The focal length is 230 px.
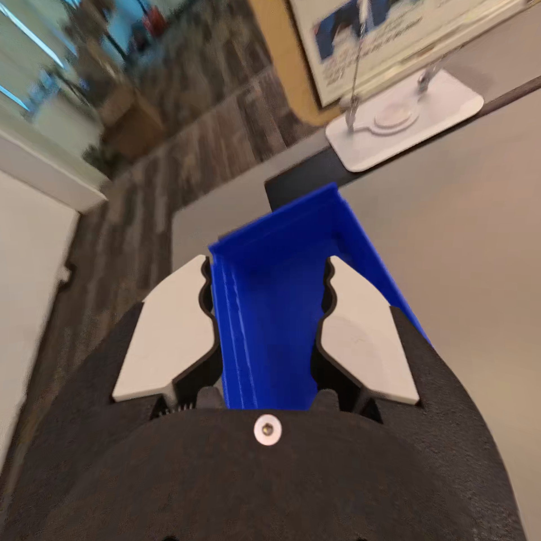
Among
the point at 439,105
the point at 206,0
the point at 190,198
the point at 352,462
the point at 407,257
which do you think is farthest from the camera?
the point at 206,0

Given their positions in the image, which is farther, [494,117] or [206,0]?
[206,0]

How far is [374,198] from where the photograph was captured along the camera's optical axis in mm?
386

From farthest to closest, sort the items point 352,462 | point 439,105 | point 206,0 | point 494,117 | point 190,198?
point 206,0, point 190,198, point 439,105, point 494,117, point 352,462

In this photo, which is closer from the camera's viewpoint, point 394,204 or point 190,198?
point 394,204

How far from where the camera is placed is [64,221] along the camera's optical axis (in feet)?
8.531

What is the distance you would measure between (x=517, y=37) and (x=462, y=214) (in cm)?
35.8

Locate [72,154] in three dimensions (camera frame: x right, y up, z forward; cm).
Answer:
(-225.0, 131.3, 257.7)

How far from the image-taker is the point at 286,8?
253 mm

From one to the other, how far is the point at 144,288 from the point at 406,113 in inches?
71.68

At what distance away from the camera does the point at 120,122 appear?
8.232 feet

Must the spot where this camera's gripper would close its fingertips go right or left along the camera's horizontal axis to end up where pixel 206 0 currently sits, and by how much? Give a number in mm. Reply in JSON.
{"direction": "left", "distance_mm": 1236}

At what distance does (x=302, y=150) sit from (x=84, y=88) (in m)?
4.626

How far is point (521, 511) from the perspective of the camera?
0.206m

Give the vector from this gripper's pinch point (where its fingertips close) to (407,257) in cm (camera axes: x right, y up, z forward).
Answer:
(19.8, 1.2, 18.4)

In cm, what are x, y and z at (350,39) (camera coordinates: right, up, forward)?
(9.5, 27.5, 26.9)

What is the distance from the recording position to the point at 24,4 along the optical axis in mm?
3391

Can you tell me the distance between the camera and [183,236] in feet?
1.852

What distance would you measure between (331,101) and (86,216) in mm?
3423

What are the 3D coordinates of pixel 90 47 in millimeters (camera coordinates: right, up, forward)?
(-2733, 3378, 3443)

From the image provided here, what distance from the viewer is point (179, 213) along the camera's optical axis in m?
0.614

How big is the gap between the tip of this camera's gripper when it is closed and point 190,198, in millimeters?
2002

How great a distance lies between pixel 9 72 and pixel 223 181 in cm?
347.0

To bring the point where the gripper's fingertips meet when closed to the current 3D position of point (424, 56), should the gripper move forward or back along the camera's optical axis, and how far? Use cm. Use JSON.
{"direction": "forward", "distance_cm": 12.4}

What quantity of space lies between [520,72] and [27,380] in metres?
3.026

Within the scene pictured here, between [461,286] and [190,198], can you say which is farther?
[190,198]

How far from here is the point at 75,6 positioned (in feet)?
11.180
